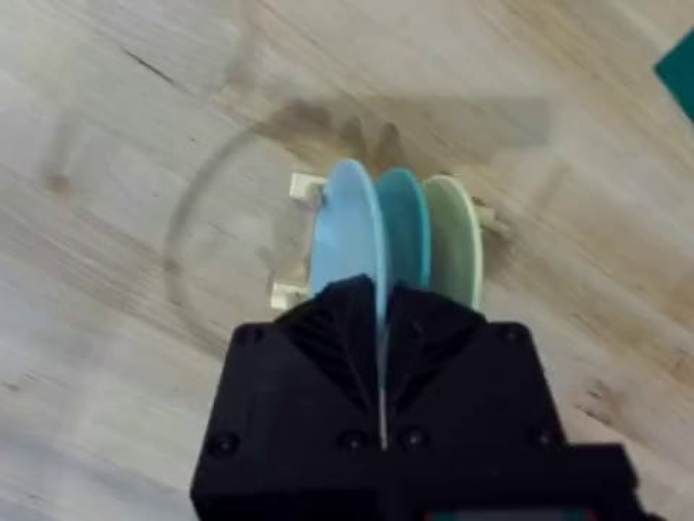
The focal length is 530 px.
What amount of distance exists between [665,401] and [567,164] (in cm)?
19.9

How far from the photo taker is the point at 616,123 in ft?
1.090

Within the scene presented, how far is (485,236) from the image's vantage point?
34.2 cm

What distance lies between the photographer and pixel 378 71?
0.313 m

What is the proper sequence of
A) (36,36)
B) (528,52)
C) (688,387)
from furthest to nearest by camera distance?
(688,387) > (528,52) > (36,36)

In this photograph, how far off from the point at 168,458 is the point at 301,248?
0.542 feet

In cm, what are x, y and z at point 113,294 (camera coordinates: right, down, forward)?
(-14.1, 2.0, 32.9)

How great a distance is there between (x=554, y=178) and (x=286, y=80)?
180 mm

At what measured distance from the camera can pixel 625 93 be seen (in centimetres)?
32.9

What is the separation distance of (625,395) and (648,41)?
245mm

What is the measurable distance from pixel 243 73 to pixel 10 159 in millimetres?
139

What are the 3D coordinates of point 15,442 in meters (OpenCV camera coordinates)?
(-0.207, 0.113, 0.344)

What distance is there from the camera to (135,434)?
0.350 m

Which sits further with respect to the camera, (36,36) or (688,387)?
(688,387)

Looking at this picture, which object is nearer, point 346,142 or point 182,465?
point 346,142

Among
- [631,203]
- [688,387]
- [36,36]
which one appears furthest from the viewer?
[688,387]

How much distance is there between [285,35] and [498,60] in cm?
12.8

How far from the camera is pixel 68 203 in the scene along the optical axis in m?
0.314

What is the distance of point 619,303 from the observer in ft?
1.185

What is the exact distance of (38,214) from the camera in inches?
12.38

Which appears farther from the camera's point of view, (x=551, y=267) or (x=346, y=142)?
(x=551, y=267)

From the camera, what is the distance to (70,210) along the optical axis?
0.315 metres

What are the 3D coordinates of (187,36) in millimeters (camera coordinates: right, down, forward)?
(-89, -126, 300)
